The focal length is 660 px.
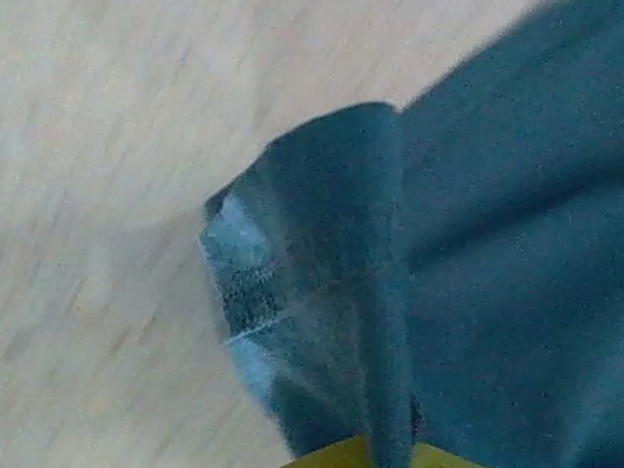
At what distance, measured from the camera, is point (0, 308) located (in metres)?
0.19

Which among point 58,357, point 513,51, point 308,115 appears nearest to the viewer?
point 58,357

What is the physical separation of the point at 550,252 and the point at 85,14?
0.605 ft

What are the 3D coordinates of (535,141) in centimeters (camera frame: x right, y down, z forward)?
(9.0, -3.8, 25.9)

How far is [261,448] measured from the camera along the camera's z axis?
21.4 cm

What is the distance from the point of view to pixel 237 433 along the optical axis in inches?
8.34

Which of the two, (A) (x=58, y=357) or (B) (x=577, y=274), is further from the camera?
(B) (x=577, y=274)

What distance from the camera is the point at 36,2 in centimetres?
19.4

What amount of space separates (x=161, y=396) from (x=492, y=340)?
0.12 metres

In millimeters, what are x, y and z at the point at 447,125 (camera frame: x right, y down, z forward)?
(51, -41, 244)

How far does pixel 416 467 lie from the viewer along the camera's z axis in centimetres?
8.0

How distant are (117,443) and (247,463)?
41 millimetres

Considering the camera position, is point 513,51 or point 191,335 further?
point 513,51

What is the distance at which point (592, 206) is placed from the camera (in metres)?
0.26

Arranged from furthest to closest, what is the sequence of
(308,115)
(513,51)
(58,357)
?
(513,51) > (308,115) > (58,357)

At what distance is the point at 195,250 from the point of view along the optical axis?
209mm

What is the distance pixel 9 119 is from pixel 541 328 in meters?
0.20

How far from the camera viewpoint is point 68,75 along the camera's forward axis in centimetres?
19.7

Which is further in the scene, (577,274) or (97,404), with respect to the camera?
(577,274)

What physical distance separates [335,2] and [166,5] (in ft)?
0.19

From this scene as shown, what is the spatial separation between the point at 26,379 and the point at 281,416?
2.91 inches

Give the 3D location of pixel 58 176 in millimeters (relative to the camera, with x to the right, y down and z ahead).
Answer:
(-72, -16, 195)

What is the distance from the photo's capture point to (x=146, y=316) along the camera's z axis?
203mm
